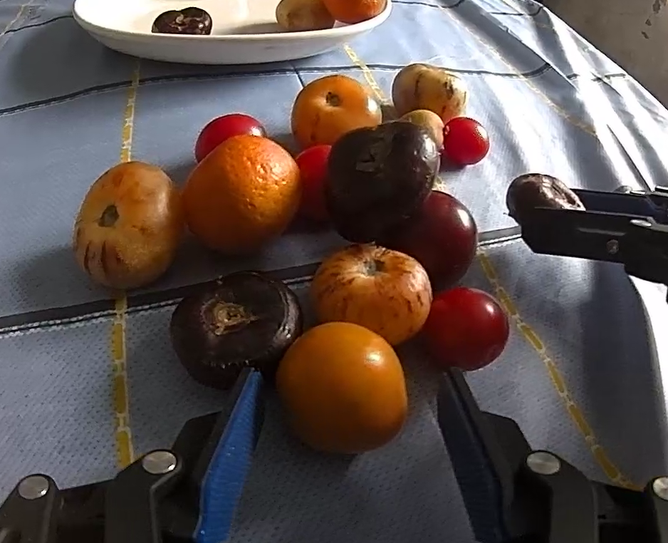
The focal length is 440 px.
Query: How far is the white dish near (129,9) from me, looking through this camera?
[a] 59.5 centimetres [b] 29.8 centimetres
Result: b
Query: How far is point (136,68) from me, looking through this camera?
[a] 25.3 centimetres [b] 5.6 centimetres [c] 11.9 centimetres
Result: a
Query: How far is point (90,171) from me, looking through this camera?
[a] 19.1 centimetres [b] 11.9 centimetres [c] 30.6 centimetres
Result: a
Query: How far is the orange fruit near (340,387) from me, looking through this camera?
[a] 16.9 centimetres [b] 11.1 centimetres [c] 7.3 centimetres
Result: b
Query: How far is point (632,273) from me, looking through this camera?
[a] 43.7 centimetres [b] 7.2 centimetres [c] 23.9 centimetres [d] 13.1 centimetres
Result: d
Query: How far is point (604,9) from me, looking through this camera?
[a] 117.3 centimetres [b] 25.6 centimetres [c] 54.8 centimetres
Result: a
